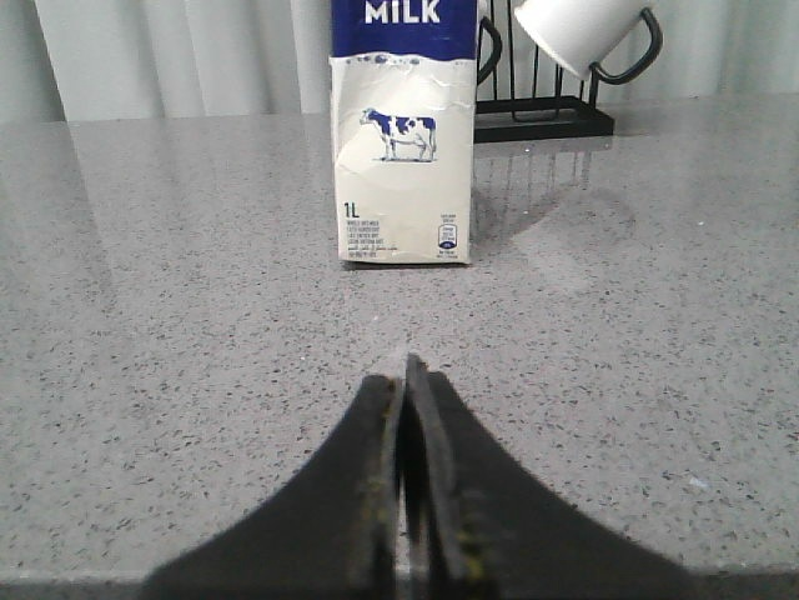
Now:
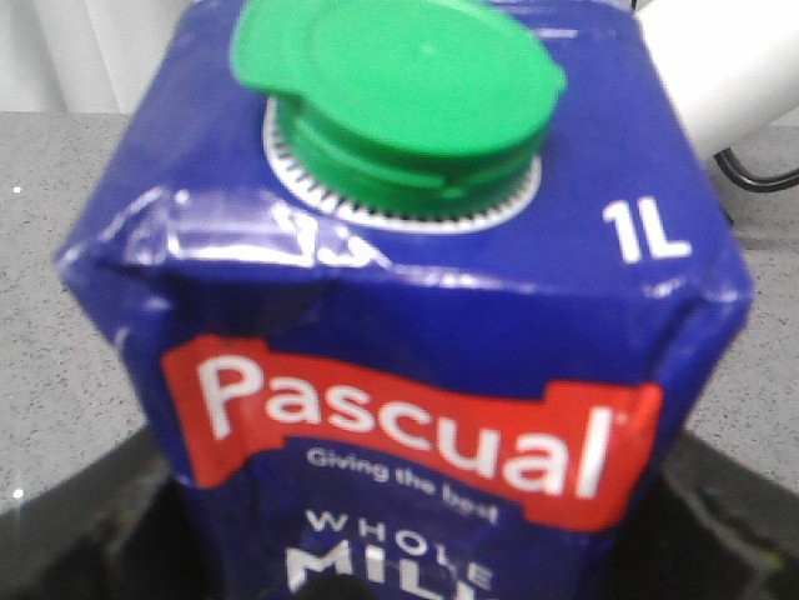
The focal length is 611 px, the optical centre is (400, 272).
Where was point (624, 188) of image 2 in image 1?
out of view
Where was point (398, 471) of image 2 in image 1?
out of view
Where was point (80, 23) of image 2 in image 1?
[184, 53]
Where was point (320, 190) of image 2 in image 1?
out of view
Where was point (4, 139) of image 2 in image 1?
[130, 127]
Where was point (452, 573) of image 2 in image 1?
out of view
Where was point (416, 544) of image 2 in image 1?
out of view
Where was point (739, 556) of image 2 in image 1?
out of view
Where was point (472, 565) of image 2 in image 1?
out of view
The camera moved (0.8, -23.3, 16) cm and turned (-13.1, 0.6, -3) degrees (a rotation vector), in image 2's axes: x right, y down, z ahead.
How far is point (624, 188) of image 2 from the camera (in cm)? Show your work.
Same point in image 1: out of view, so can't triangulate
Estimated depth ≈ 6.2 cm
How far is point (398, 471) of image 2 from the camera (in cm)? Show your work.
Same point in image 1: out of view, so can't triangulate
Estimated depth ≈ 7.2 cm
